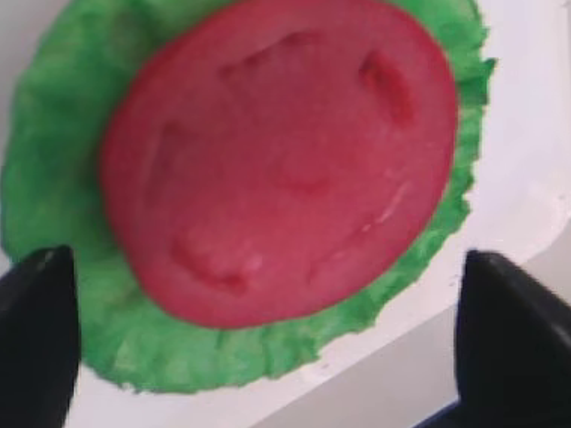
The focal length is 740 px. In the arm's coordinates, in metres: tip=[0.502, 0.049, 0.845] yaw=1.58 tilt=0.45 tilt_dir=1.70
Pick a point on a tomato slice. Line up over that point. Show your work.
Tomato slice: at (277, 149)
Spot straight below the gripper: (200, 204)
Gap right in the picture: about 0.017 m
Gap up in the picture: about 0.009 m
Picture right, in the arm's axes = (cos(yaw), sin(yaw)) = (cos(1.58), sin(1.58)) = (-0.009, 1.000)
Picture up, in the arm's axes = (-sin(yaw), cos(yaw)) = (-1.000, -0.009)
Move = gap right * picture right + gap up * picture up = 0.017 * (-0.009, 1.000) + 0.009 * (-1.000, -0.009) = (-0.009, 0.017) m
New position = tip + move = (0.502, 0.049) + (-0.009, 0.017) = (0.493, 0.066) m
Distance to move = sqrt((-0.009)^2 + 0.017^2) = 0.019 m
Lined up to begin with (within 0.02 m)? 0.019 < 0.02, so yes
